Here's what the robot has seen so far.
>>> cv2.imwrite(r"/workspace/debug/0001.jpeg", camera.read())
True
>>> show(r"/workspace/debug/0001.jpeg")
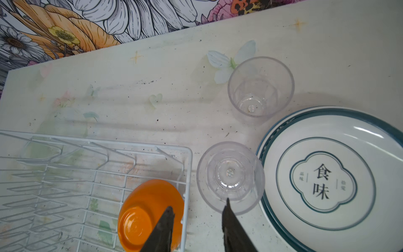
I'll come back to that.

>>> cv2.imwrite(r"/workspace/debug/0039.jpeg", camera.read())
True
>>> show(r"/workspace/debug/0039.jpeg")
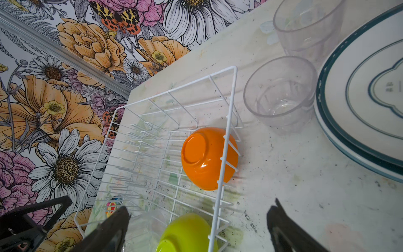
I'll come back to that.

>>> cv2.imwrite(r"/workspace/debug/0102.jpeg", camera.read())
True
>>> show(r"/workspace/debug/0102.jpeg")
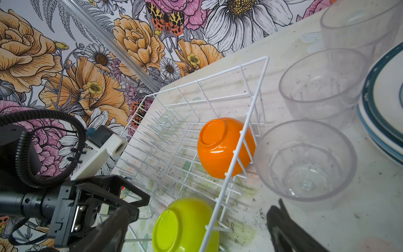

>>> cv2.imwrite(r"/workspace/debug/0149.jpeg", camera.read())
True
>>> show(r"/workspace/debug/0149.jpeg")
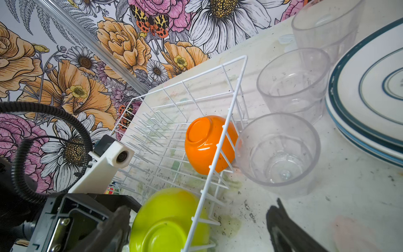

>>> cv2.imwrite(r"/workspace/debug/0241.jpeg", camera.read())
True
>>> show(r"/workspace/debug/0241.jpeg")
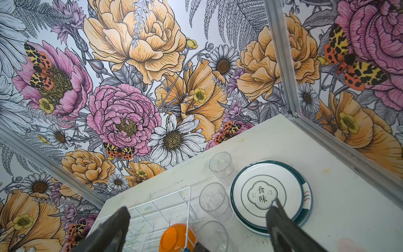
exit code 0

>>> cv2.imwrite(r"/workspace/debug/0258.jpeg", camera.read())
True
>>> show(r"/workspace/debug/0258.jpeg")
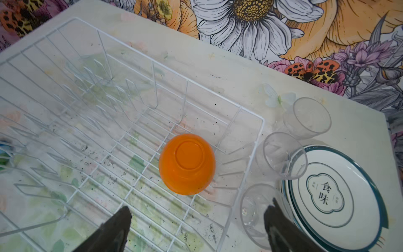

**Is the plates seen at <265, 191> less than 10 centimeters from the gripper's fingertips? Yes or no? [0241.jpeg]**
no

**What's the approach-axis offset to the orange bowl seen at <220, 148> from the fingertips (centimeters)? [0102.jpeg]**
13.2 centimeters

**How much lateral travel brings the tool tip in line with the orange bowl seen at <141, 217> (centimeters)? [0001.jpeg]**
left: 7.8 centimeters

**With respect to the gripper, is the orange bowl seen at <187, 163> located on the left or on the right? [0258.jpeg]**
left

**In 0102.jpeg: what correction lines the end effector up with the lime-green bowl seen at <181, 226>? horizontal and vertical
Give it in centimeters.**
left: 2.0 centimeters; down: 10.3 centimeters

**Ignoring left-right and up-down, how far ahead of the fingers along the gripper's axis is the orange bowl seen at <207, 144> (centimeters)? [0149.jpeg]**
14.1 centimeters

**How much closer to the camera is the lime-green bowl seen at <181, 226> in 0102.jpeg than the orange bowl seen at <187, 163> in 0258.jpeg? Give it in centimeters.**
5.2 centimeters

